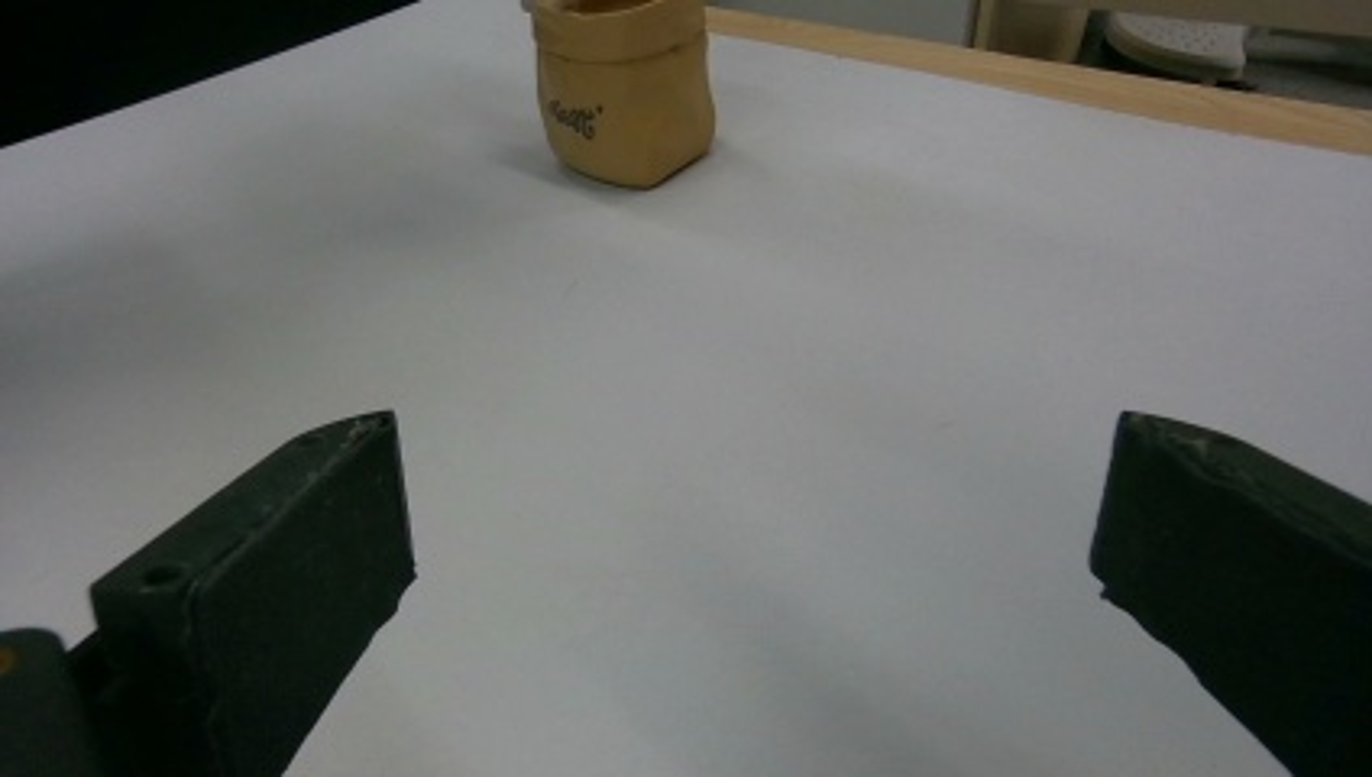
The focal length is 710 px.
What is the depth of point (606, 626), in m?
0.171
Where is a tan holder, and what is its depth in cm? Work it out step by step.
Pixel: (626, 89)
Edges: (538, 95), (710, 95)
Span in the image = 710 - 538 = 172 px
True span ~ 7.7 cm
Distance = focal length * true span / span in the image = 710 * 7.7 / 172 = 31.8 cm
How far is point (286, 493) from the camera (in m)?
0.069
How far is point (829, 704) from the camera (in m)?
0.151
